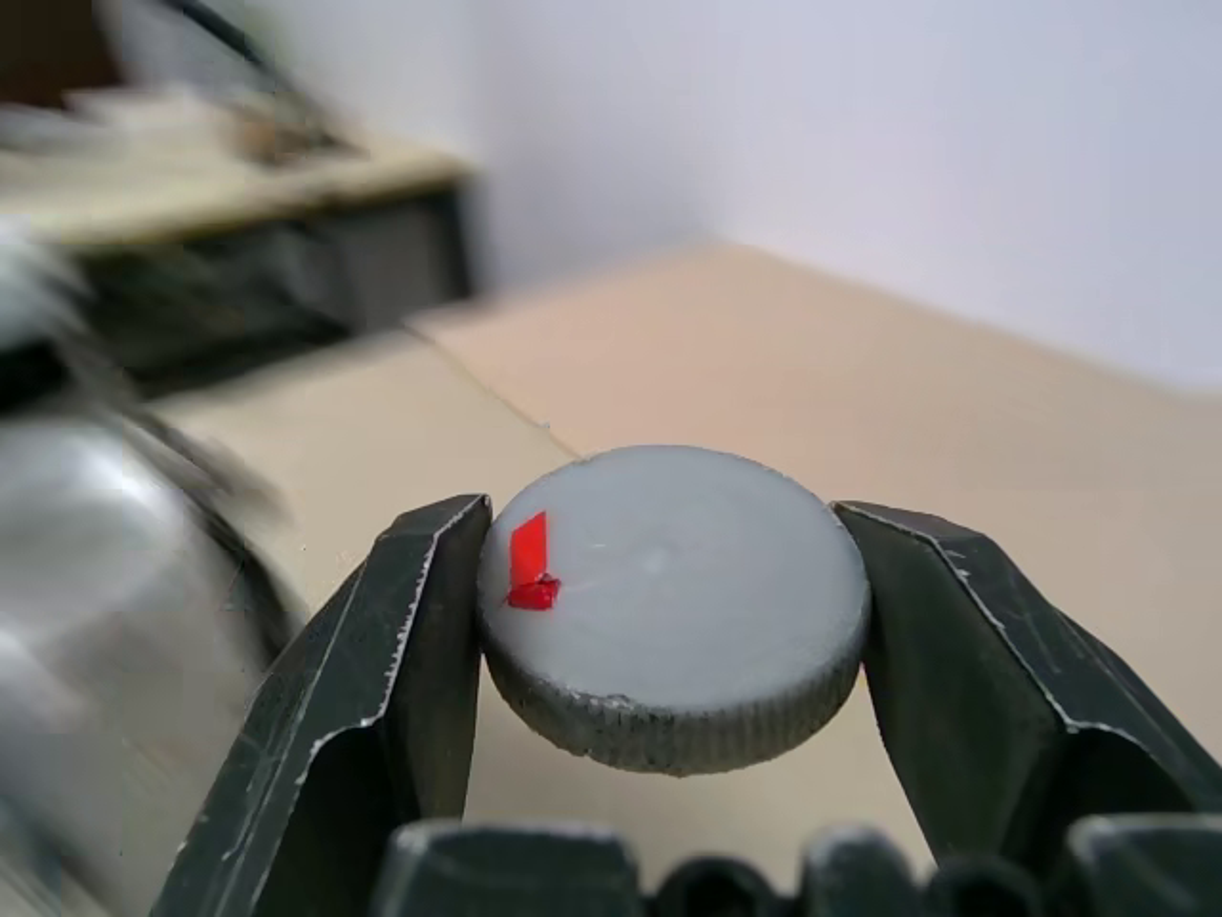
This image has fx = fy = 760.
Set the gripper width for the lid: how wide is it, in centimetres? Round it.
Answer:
Best guess: 4 centimetres.
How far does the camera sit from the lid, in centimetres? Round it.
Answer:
Roughly 8 centimetres from the viewpoint.
